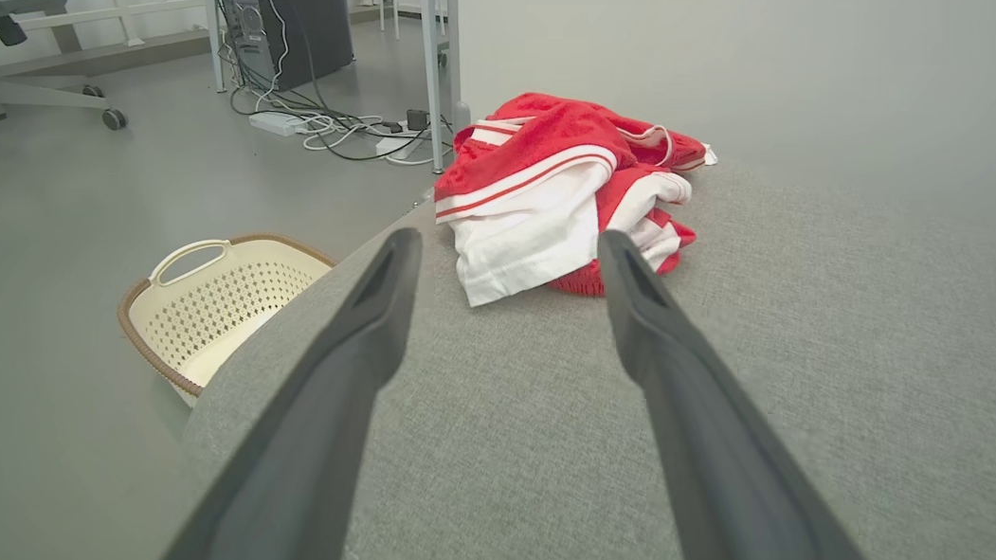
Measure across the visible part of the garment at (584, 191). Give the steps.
Physical size ≈ 17.2 cm
Edges: (437, 207), (684, 181)
Size in the image = √((684 - 437)² + (207 - 181)²) = 248 px
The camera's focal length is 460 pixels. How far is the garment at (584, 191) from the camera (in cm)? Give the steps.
Distance = focal length · physical size / size in the image = 460 · 17.2 / 248 = 31.9 cm
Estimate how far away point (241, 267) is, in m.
0.750
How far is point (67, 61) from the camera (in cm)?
215.3
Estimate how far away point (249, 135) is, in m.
1.586
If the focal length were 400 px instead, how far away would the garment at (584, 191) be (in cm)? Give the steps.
Distance = focal length · physical size / size in the image = 400 · 17.2 / 248 = 27.7 cm
